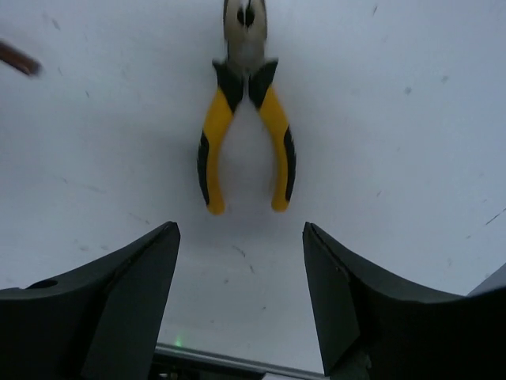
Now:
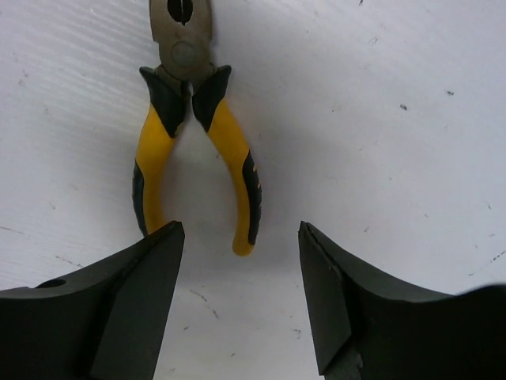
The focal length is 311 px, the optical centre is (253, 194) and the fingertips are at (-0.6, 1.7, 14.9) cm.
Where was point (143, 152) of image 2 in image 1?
[210, 123]
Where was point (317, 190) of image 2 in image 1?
[337, 156]
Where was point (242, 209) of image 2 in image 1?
[281, 173]
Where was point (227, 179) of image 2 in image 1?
[270, 147]
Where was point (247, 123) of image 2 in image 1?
[286, 103]
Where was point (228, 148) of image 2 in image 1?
[272, 122]
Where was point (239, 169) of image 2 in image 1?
[281, 139]
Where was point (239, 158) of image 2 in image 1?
[281, 131]
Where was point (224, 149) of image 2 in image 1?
[269, 123]
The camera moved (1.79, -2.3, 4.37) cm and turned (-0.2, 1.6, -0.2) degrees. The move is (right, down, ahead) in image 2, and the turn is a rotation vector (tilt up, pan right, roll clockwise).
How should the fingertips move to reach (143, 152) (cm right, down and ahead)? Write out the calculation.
In image 1: (210, 123)
Lens distortion: small
Corrected for the turn = (210, 123) rotated by (0.2, -1.6, 0.2) degrees = (201, 121)
Disparity in x = 201 - 143 = 58 px
Pixels from centre = 201 - 253 = -52 px
Depth = (focal length * move right - pixels from centre * move ahead) / disparity = (311 * 1.79 - (-52) * 4.37) / 58 = (556.69 - (-227.24)) / 58 = 783.93 / 58 = 13.5 cm
Right of the camera = (x - centre x) * depth / focal length = (143 - 253) * 13.5 / 311 = -4.8 cm
Down from the camera = (y - centre y) * depth / focal length = (152 - 194) * 13.5 / 311 = -1.8 cm
Offset = (right, down, depth) - fingertips = (-4.8, -1.8, 13.5) - (-0.6, 1.7, 14.9) = (-4.2, -3.5, -1.4) cm
Between the fingers? no
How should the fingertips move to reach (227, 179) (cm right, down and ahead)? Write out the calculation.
In image 1: (270, 147)
Lens distortion: small
Corrected for the turn = (270, 147) rotated by (0.2, -1.6, 0.2) degrees = (261, 146)
Disparity in x = 261 - 227 = 34 px
Pixels from centre = 261 - 253 = 8 px
Depth = (focal length * move right - pixels from centre * move ahead) / disparity = (311 * 1.79 - 8 * 4.37) / 34 = (556.69 - 34.96) / 34 = 521.73 / 34 = 15.3 cm
Right of the camera = (x - centre x) * depth / focal length = (227 - 253) * 15.3 / 311 = -1.3 cm
Down from the camera = (y - centre y) * depth / focal length = (179 - 194) * 15.3 / 311 = -0.7 cm
Offset = (right, down, depth) - fingertips = (-1.3, -0.7, 15.3) - (-0.6, 1.7, 14.9) = (-0.7, -2.4, 0.4) cm
Between the fingers? no
